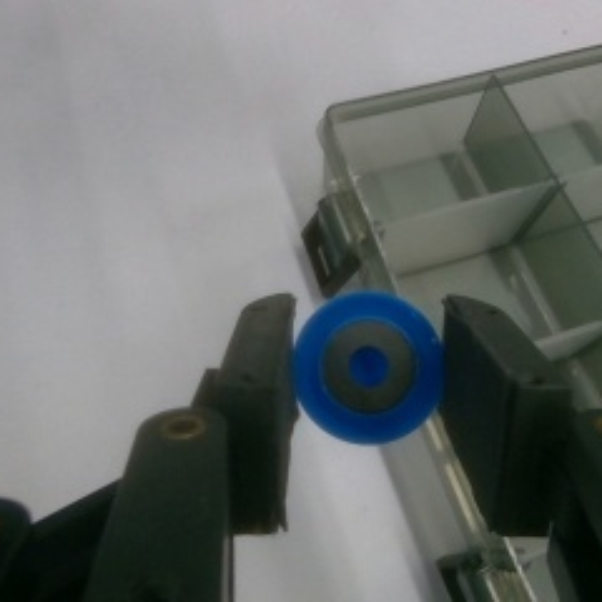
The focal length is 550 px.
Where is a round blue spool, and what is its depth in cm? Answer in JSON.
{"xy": [380, 309], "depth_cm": 8.7}
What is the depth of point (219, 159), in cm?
22.2
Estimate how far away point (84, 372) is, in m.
0.18
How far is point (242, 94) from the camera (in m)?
0.24
